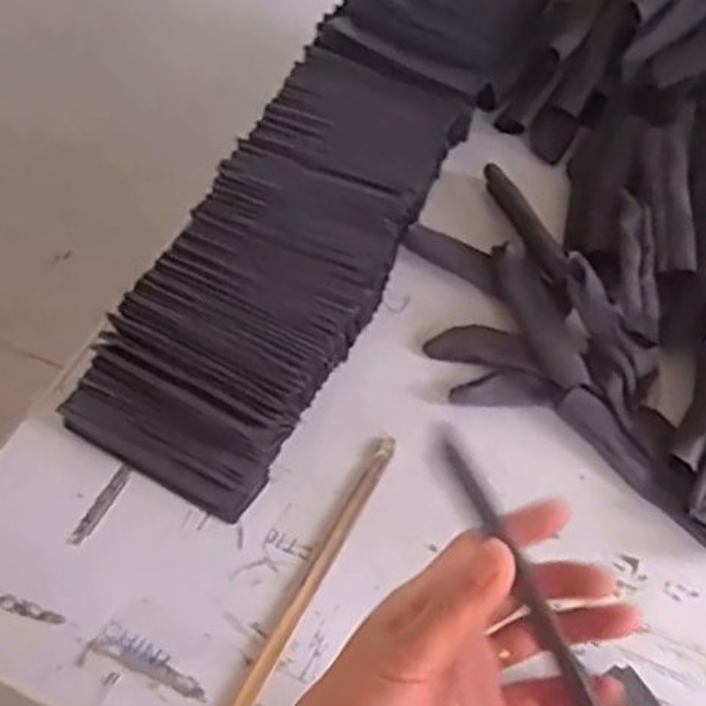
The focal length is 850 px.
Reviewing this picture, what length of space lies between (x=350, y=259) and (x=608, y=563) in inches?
11.95

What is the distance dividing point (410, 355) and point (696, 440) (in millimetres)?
229

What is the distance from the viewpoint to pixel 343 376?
678 mm

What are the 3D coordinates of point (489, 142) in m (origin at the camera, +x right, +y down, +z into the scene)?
(0.130, -0.195, 0.827)

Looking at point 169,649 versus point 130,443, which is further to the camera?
point 130,443

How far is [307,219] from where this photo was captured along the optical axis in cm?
70.5

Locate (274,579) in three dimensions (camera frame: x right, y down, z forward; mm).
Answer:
(-54, 155, 575)

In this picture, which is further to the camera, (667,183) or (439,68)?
(439,68)

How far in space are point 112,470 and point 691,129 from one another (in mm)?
557

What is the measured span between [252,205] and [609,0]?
422mm

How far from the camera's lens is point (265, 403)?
2.014ft

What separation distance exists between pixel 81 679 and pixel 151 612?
2.31 inches

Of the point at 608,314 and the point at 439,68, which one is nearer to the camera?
the point at 608,314

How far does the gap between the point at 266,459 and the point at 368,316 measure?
6.14 inches

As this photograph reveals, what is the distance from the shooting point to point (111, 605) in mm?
565

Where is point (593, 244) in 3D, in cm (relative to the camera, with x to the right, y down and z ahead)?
(19.8, -8.8, 70.3)

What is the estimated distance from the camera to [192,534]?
59.6 centimetres

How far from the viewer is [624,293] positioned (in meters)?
0.665

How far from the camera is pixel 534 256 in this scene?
2.386ft

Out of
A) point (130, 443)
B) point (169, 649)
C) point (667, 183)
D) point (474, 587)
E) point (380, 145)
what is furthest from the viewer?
point (380, 145)

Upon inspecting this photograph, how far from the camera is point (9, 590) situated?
1.880 feet

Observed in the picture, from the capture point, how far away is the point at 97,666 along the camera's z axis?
54.4 cm

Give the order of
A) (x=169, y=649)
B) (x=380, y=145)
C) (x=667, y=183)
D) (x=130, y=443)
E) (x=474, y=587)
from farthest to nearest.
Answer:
(x=380, y=145)
(x=667, y=183)
(x=130, y=443)
(x=169, y=649)
(x=474, y=587)
